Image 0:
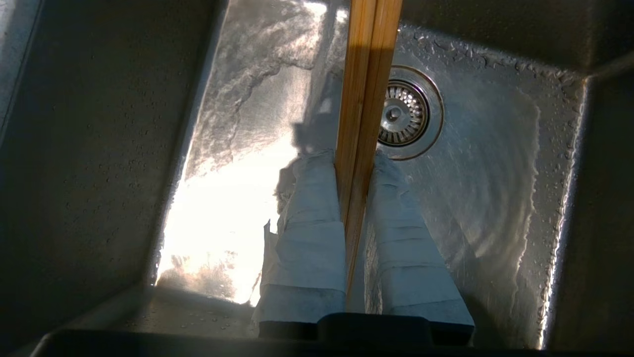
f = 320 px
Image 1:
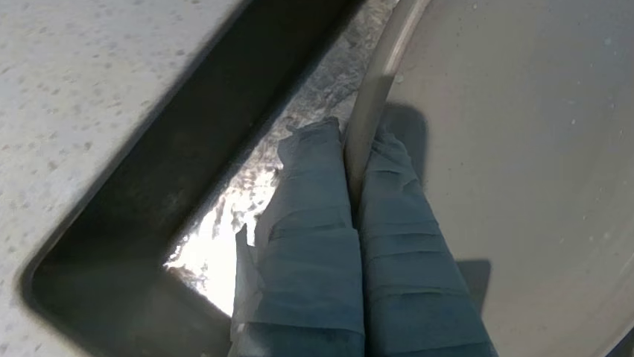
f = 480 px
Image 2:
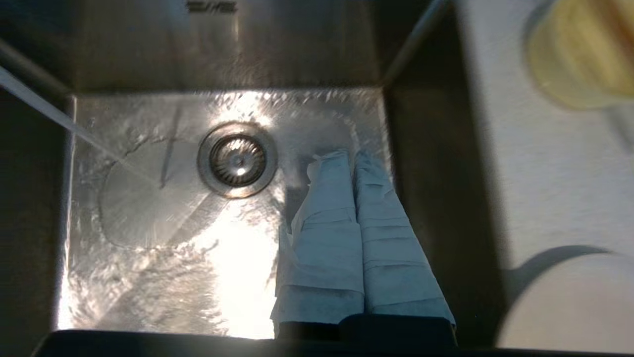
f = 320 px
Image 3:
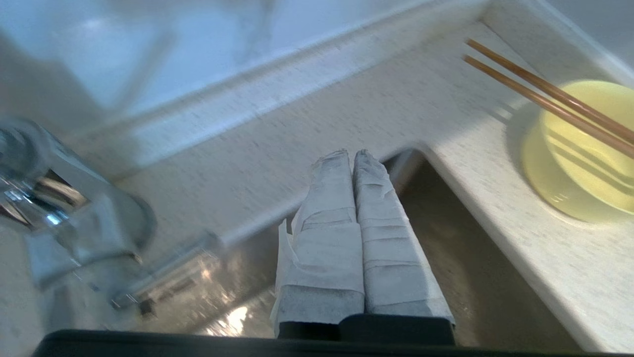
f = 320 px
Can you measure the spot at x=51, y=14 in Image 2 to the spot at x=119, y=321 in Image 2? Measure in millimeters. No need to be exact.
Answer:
I get 371 millimeters.
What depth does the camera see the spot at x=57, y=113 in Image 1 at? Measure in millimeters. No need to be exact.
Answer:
It's roughly 230 millimeters from the lens.
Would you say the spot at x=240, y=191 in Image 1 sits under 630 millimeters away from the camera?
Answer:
Yes.
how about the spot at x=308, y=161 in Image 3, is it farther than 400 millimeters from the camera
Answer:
No.
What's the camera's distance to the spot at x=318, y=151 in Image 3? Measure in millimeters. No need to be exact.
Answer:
I'd estimate 331 millimeters.
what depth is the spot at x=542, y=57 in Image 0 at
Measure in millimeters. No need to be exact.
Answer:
393 millimeters from the camera.
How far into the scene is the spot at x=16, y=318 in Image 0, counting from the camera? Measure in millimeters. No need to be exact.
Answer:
Depth: 203 millimeters.
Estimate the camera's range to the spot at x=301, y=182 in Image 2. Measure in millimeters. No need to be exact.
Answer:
I'd say 485 millimeters.
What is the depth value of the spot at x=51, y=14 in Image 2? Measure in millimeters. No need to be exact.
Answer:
Somewhere near 320 millimeters.
